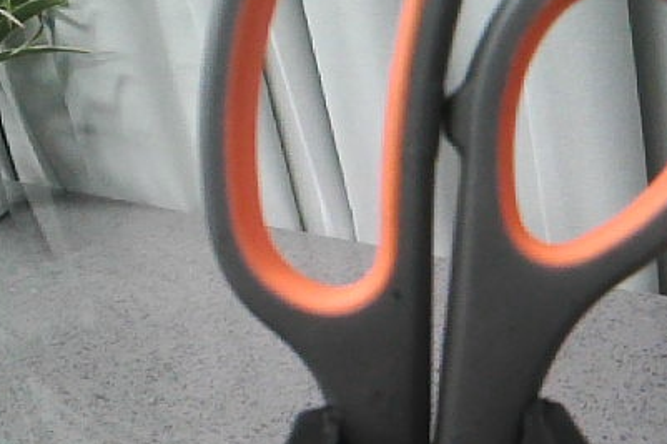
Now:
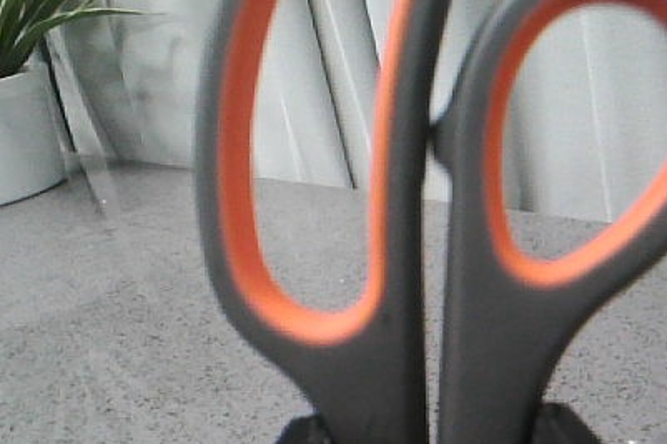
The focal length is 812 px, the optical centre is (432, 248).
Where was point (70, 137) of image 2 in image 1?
[14, 168]
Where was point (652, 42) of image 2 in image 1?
[592, 111]
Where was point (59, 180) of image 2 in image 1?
[1, 214]
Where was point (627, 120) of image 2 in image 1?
[569, 183]
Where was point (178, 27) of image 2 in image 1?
[125, 65]
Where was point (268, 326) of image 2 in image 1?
moved
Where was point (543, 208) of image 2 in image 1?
hidden
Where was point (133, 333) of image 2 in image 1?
[78, 392]
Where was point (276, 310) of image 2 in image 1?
moved
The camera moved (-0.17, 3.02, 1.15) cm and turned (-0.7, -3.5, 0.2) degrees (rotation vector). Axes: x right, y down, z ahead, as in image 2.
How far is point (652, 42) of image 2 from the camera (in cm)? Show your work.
Match in image 1: (592, 111)
Lens distortion: small
Without the rotation = (592, 111) rotated by (0.7, 3.5, -0.2) degrees = (644, 98)
Disparity in y = 98 - 42 = 56 px
Pixels from centre = 98 - 248 = -150 px
Depth = (focal length * move down - pixels from centre * move ahead) / disparity = (812 * 3.02 - (-150) * 1.15) / 56 = (2452.24 - (-172.5)) / 56 = 2624.74 / 56 = 46.9 cm
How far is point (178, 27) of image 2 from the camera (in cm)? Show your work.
Match in image 1: (125, 65)
Lens distortion: small
Without the rotation = (125, 65) rotated by (0.7, 3.5, -0.2) degrees = (179, 59)
Disparity in y = 59 - 27 = 32 px
Pixels from centre = 59 - 248 = -189 px
Depth = (focal length * move down - pixels from centre * move ahead) / disparity = (812 * 3.02 - (-189) * 1.15) / 32 = (2452.24 - (-217.35)) / 32 = 2669.59 / 32 = 83.4 cm
